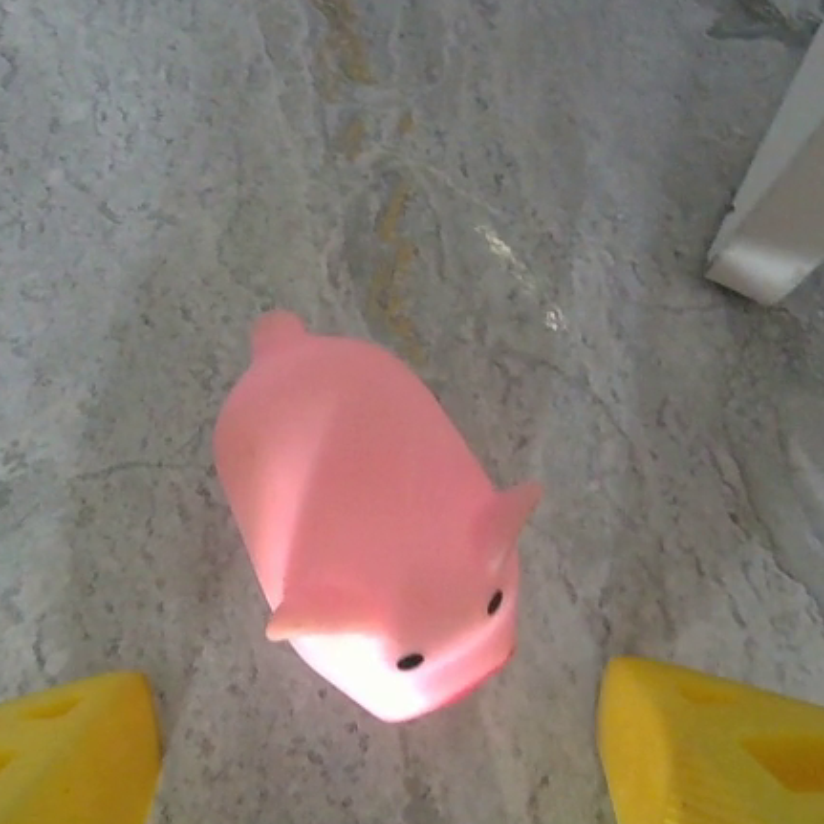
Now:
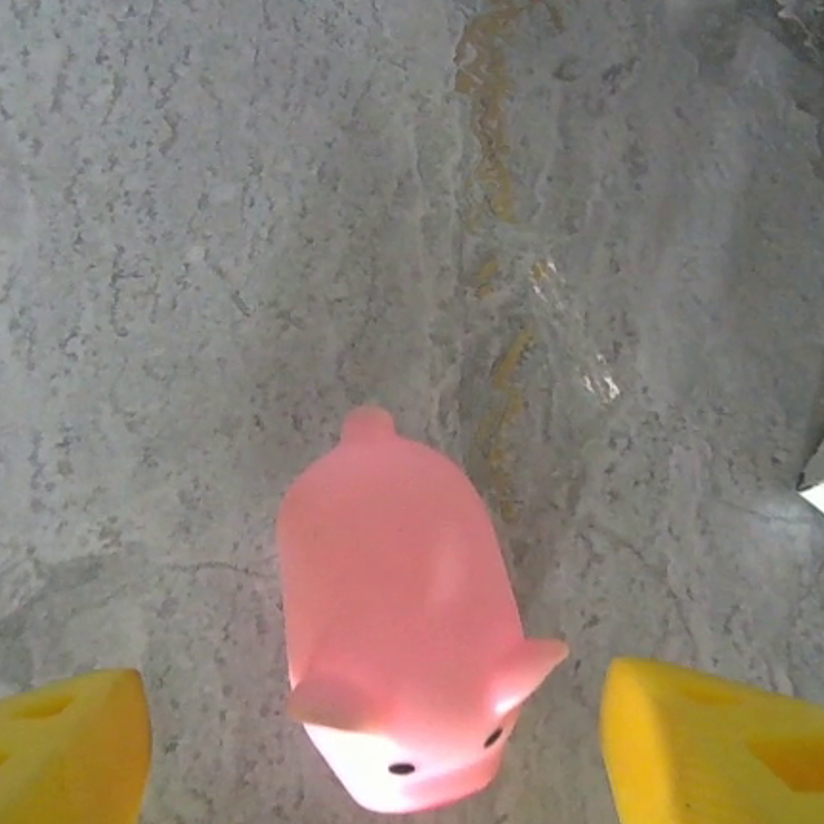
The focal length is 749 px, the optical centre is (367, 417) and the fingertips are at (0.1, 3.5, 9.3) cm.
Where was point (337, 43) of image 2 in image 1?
out of view
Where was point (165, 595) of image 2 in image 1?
[80, 505]
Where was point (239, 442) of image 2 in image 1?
[131, 343]
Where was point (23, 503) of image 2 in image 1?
out of view
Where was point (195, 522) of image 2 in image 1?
[99, 429]
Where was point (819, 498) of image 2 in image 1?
[725, 272]
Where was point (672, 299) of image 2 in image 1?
[545, 123]
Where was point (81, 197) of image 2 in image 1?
out of view
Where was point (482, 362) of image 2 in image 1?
[364, 219]
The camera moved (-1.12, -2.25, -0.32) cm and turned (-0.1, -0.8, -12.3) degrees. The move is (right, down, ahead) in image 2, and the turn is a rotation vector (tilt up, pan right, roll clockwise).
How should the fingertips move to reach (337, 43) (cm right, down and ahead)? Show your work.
Same point in image 1: out of view, so can't triangulate
Depth by eye ≈ 14.6 cm
Right of the camera = (x - centre x) · depth / focal length = (337 - 367) · 14.6 / 749 = -0.6 cm
Down from the camera = (y - centre y) · depth / focal length = (43 - 417) · 14.6 / 749 = -7.3 cm
Offset = (right, down, depth) - fingertips = (-0.6, -7.3, 14.6) - (0.1, 3.5, 9.3) = (-0.7, -10.8, 5.3) cm
Would the fingertips close on that exact spot? no
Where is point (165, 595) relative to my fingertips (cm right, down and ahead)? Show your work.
Same point in image 1: (80, 505)
Lens distortion: small
Without the rotation = (80, 505) rotated by (0.1, 0.8, 12.3) degrees = (80, 442)
Disparity in y = 442 - 595 = -153 px
Pixels from centre = 442 - 417 = 25 px
Depth = (focal length · move down - pixels from centre · move ahead) / disparity = (749 · (-2.25) - 25 · (-0.32)) / (-153) = (-1685.25 - (-8)) / (-153) = -1677.25 / (-153) = 11.0 cm
Right of the camera = (x - centre x) · depth / focal length = (165 - 367) · 11.0 / 749 = -3.0 cm
Down from the camera = (y - centre y) · depth / focal length = (595 - 417) · 11.0 / 749 = 2.6 cm
Offset = (right, down, depth) - fingertips = (-3.0, 2.6, 11.0) - (0.1, 3.5, 9.3) = (-3.1, -0.9, 1.7) cm
Would the fingertips close on that exact spot? no
